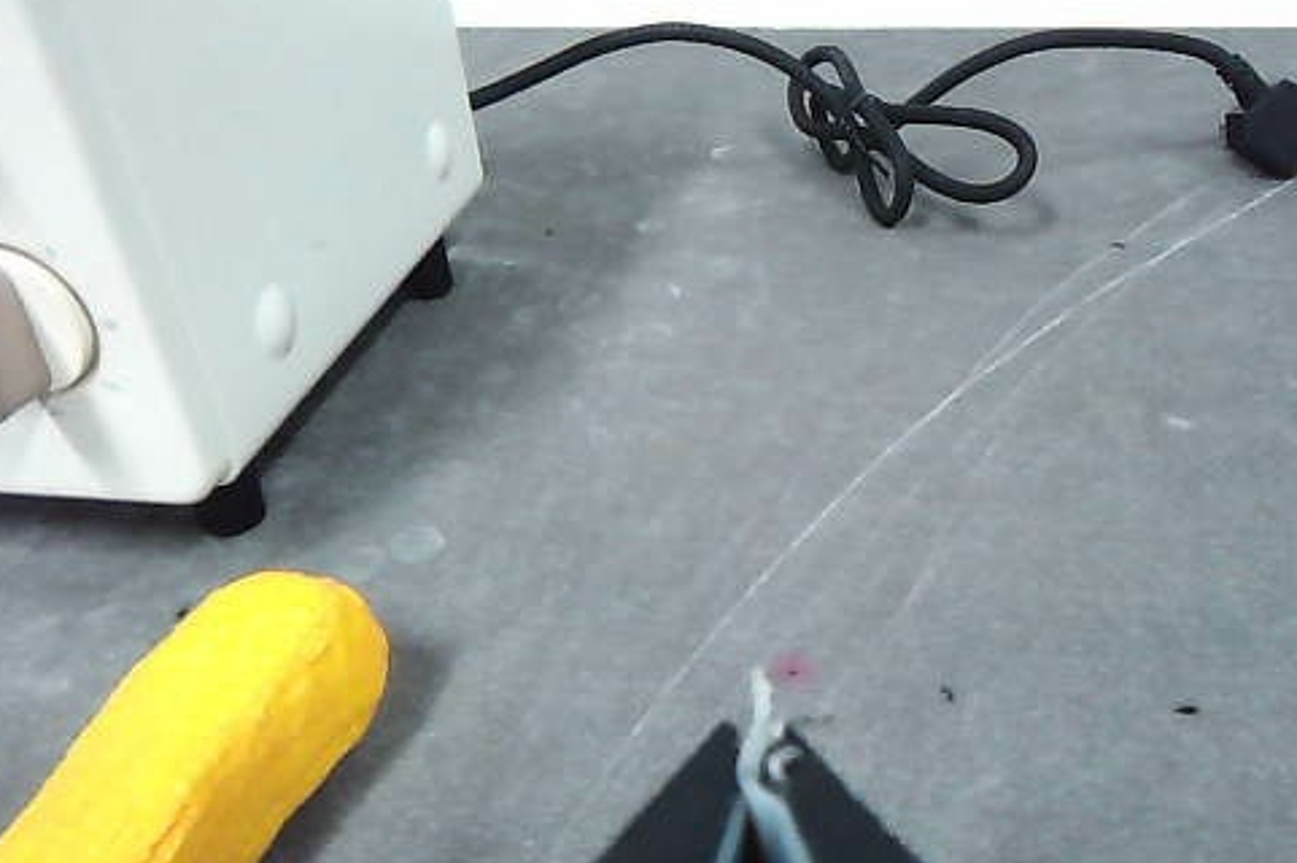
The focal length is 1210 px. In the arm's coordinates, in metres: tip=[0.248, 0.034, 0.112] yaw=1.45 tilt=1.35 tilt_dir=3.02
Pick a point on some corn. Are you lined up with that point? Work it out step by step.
Corn: pixel (130, 818)
Spot straight below the gripper: below the image
Offset right in the image ≈ -0.111 m
Offset up in the image ≈ 0.054 m
Image right, in the arm's axes = (cos(yaw), sin(yaw)) = (cos(1.45), sin(1.45)) = (0.121, 0.993)
Image up, in the arm's axes = (-sin(yaw), cos(yaw)) = (-0.993, 0.121)
Move = offset right · image right + offset up · image up = -0.111 · (0.121, 0.993) + 0.054 · (-0.993, 0.121) = (-0.067, -0.104) m
Target = tip + move = (0.248, 0.034) + (-0.067, -0.104) = (0.181, -0.070) m
Length of the move = √((-0.067)² + (-0.104)²) = 0.124 m
Lined up (within 0.02 m)? 0.124 ≥ 0.02, so no
